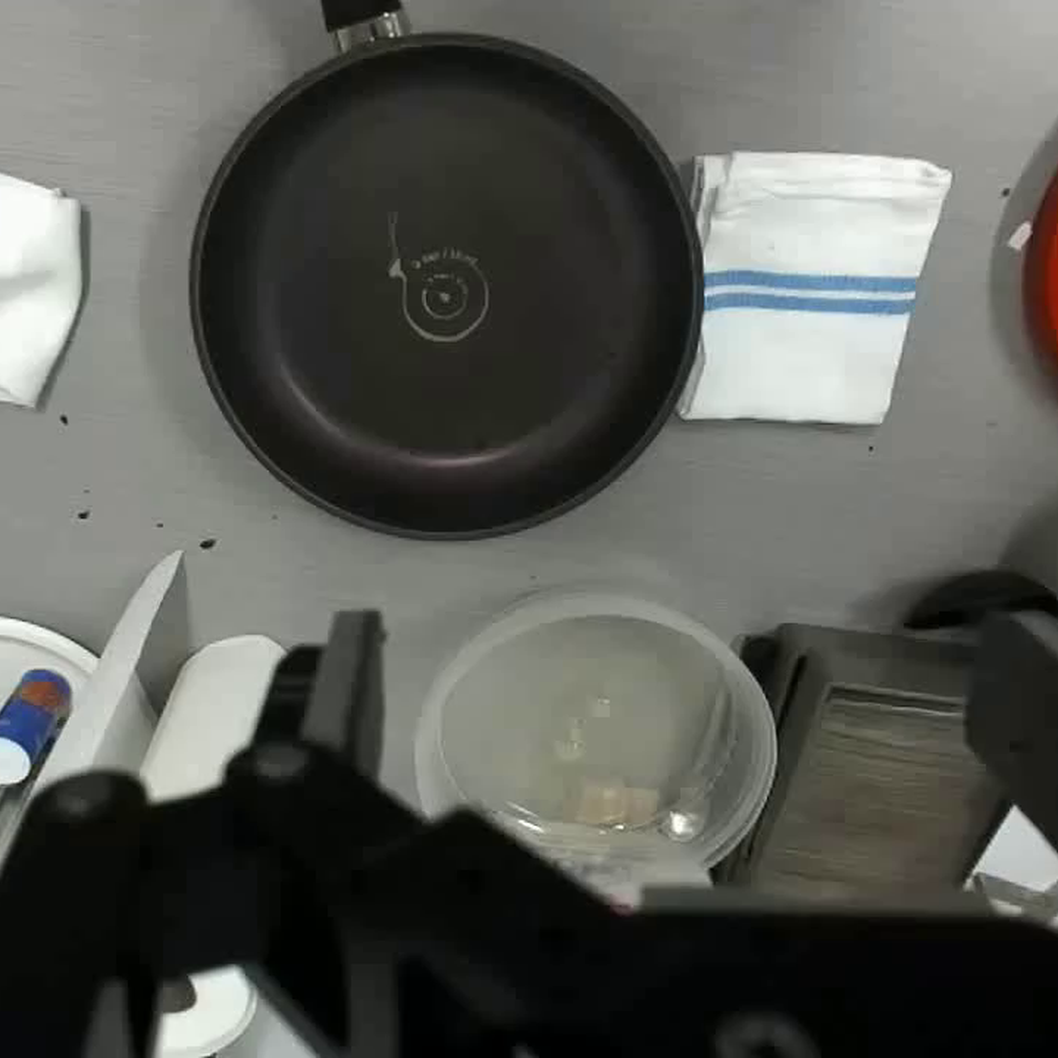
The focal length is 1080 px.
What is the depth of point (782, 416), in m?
0.711
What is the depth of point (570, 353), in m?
0.696
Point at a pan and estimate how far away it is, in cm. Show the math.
Location: (445, 269)
Edges: (219, 172), (675, 400)
Size in the image = sqrt((675 - 219)^2 + (400 - 172)^2) = 510 px
Real size ≈ 30.1 cm
Depth = focal length * real size / size in the image = 1080 * 30.1 / 510 = 63.7 cm
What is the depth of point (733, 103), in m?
0.646
